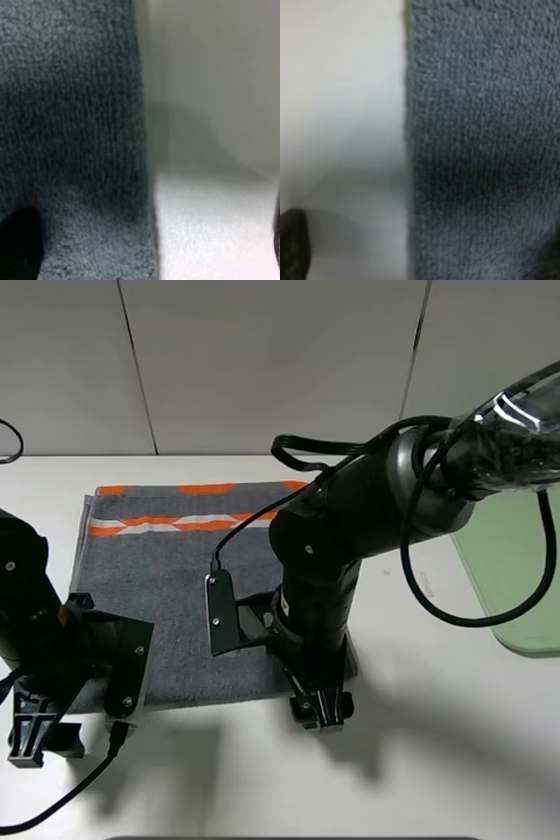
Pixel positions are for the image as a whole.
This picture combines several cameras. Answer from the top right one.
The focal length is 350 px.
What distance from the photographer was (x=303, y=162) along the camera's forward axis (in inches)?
4.35

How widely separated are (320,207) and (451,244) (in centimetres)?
4.5

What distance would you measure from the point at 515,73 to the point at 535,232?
0.178ft

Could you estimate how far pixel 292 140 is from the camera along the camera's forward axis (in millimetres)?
108

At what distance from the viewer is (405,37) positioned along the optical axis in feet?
0.32

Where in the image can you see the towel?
(410, 116)

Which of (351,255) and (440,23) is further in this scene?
(351,255)

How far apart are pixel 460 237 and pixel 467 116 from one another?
42mm

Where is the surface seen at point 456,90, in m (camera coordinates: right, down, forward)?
(0.010, -0.014, 0.101)

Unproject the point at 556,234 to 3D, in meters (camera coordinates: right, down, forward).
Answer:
(0.046, 0.032, 0.119)

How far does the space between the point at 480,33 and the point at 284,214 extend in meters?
0.08

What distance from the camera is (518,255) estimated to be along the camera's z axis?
0.12 m

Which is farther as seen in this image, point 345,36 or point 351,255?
point 351,255

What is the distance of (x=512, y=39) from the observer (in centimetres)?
9.7

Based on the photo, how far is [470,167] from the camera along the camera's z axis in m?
0.11

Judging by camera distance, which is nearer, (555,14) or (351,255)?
(555,14)

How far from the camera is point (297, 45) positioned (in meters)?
0.10

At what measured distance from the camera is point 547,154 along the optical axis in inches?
4.29
